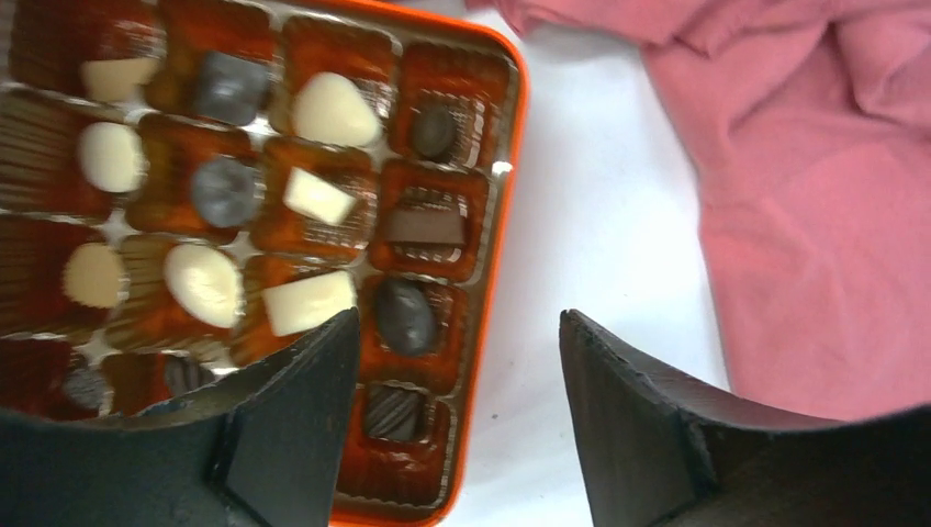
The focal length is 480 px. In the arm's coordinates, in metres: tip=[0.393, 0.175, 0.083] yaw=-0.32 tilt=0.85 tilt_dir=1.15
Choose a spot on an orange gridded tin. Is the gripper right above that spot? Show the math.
Orange gridded tin: at (422, 60)
Spot straight below the gripper: (444, 298)
Gap right in the image ≈ -0.010 m
Gap up in the image ≈ 0.095 m
Image right, in the arm's axes = (cos(yaw), sin(yaw)) = (cos(-0.32), sin(-0.32)) = (0.949, -0.315)
Image up, in the arm's axes = (-sin(yaw), cos(yaw)) = (0.315, 0.949)
Move = gap right × image right + gap up × image up = -0.010 × (0.949, -0.315) + 0.095 × (0.315, 0.949) = (0.020, 0.093) m
New position = tip + move = (0.393, 0.175) + (0.020, 0.093) = (0.413, 0.268) m
Length of the move = √(0.020² + 0.093²) = 0.095 m
Lined up (within 0.02 m)? 0.095 ≥ 0.02, so no
